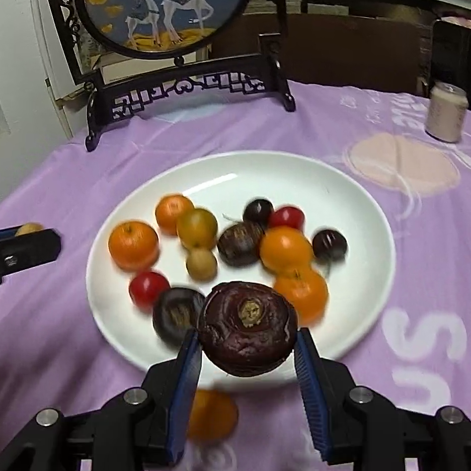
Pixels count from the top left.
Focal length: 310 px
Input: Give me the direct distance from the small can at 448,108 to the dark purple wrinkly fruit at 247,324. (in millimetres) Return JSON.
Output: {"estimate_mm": 469}
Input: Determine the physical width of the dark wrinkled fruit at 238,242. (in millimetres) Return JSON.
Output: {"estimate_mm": 34}
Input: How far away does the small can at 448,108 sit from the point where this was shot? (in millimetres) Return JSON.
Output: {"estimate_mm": 362}
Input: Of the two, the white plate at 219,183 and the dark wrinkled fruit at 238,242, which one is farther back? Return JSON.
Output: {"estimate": "white plate"}
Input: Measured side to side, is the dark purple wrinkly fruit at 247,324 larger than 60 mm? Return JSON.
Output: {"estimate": false}
